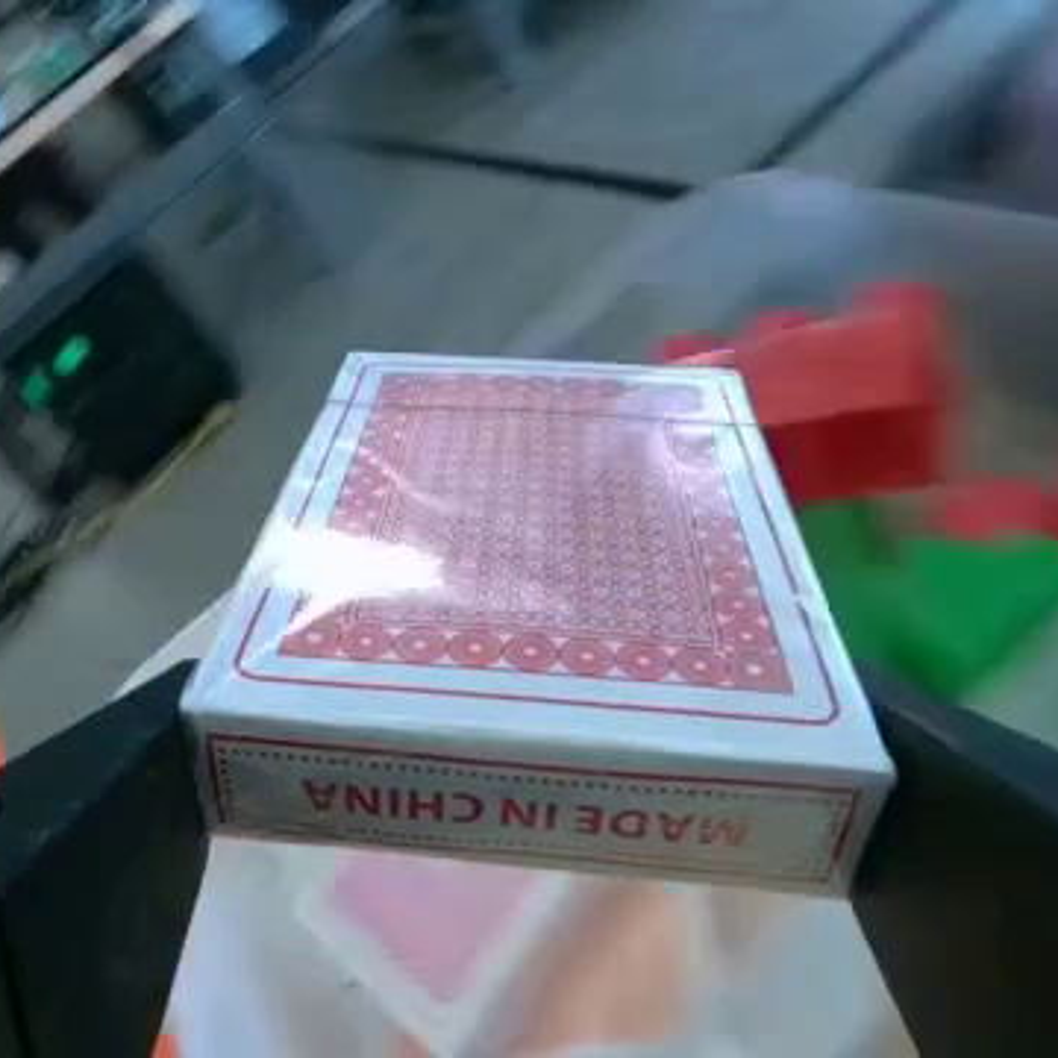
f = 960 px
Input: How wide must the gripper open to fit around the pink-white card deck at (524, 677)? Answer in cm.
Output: 6.1
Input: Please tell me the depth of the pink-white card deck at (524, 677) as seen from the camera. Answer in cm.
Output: 9.0
